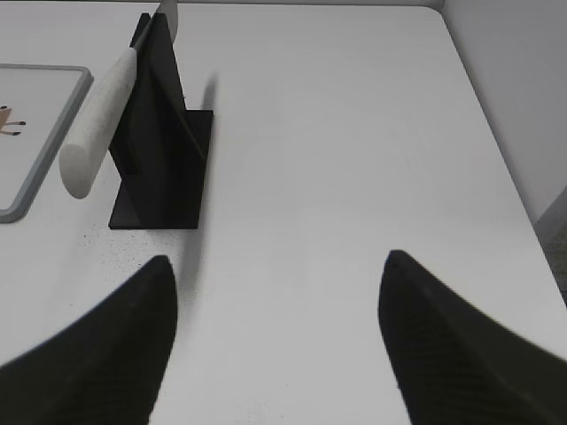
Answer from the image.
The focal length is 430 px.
The lateral shift required before the jaws line up with the stand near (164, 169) is 0.098 metres to the left.
Along the gripper's pointing direction, the handle lies ahead of the fingertips by 0.165 metres.
To grasp the handle, the jaws have to slide left.
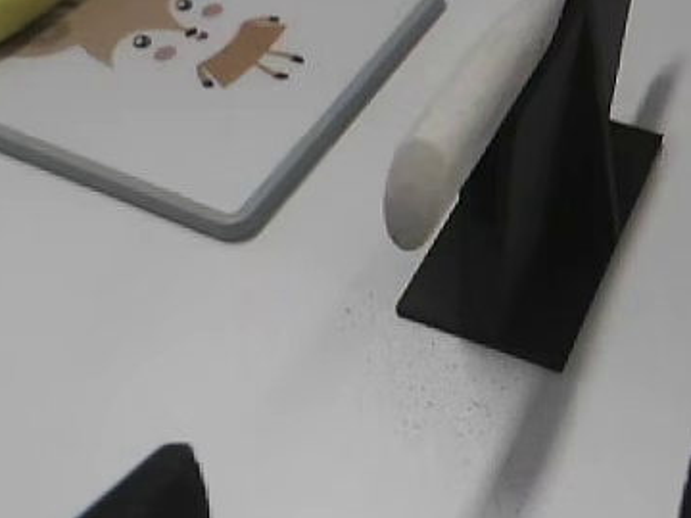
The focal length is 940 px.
The lateral shift required before the jaws line up with the grey-rimmed cutting board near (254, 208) is 0.085 metres to the left.
Along the gripper's pointing direction, the black stand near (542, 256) lies ahead of the fingertips by 0.289 metres.
To grasp the black stand, the jaws have to slide right.
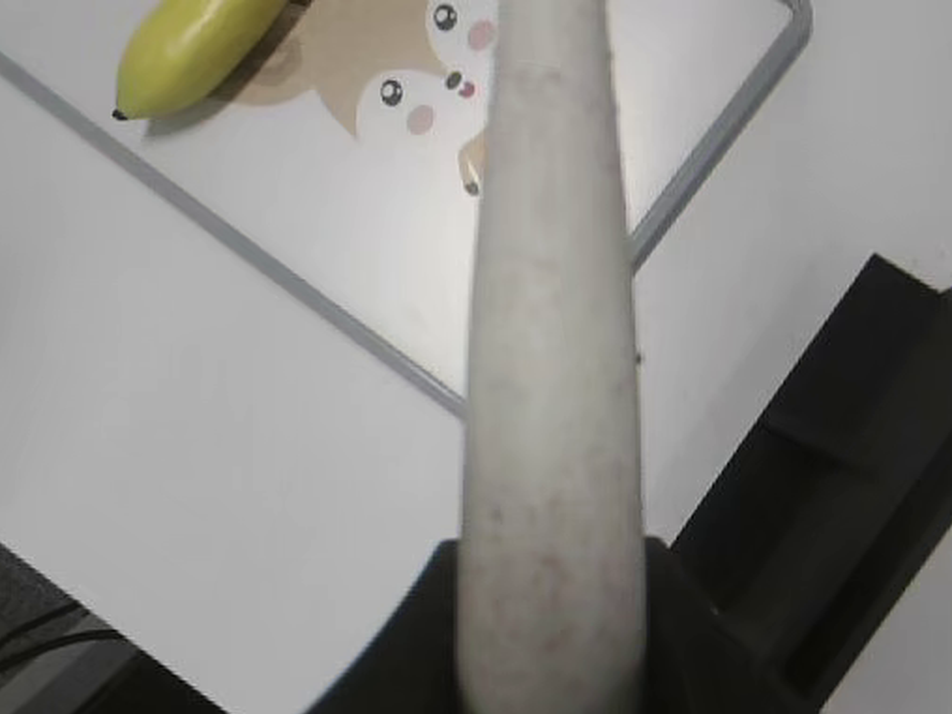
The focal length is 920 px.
The lateral shift required before the jaws line up with the plastic banana near (192, 49) is 0.139 metres to the left.
Along the gripper's pointing direction, the black knife stand near (898, 431) lies ahead of the fingertips by 0.150 metres.
To grasp the black knife stand near (898, 431), the jaws have to slide right.
